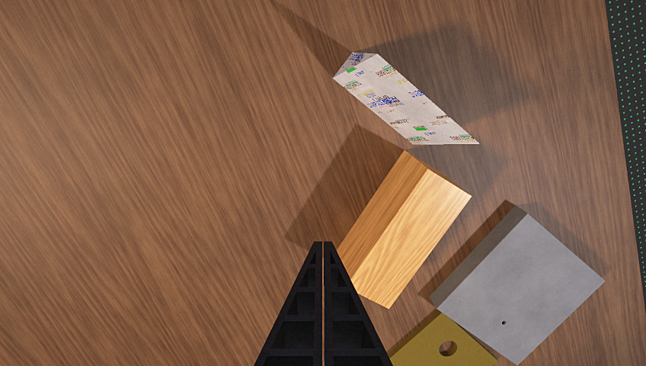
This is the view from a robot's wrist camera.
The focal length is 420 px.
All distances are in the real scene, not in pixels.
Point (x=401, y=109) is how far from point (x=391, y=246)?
0.133 m
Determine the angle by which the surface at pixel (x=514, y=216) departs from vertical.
0 deg
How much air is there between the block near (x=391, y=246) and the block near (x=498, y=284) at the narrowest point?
0.083 m
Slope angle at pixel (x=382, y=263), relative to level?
0 deg
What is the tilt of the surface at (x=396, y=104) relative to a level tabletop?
74 deg
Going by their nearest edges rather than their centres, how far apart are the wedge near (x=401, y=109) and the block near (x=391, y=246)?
0.010 m
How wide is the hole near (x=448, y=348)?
0.025 m
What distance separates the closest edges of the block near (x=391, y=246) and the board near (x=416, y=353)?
0.104 m
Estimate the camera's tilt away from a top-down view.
19 deg
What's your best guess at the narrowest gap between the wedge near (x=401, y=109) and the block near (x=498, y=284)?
0.150 m
